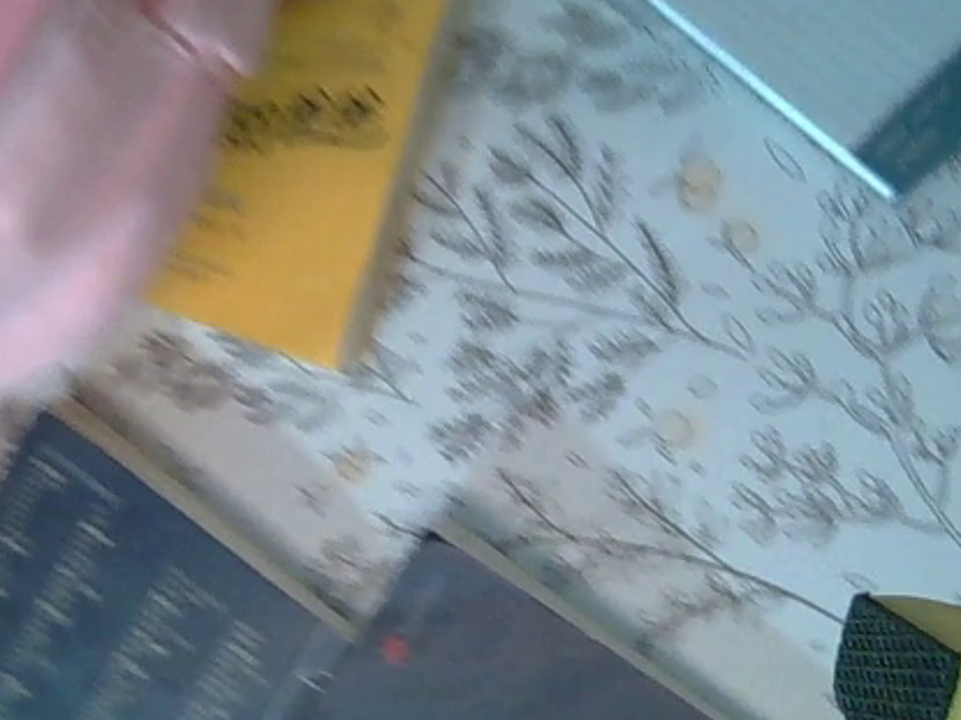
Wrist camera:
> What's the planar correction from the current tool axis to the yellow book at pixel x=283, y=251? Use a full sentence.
Move the gripper 3.3 centimetres to the left and 2.9 centimetres down.
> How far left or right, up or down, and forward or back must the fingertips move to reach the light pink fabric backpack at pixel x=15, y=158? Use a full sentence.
Along the gripper's own axes, the light pink fabric backpack is offset from the fingertips by 7.6 centimetres to the left, 2.2 centimetres up and 10.6 centimetres forward.
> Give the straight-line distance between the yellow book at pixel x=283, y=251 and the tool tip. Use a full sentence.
The gap between the jaw tips and the yellow book at pixel x=283, y=251 is about 18.9 centimetres.
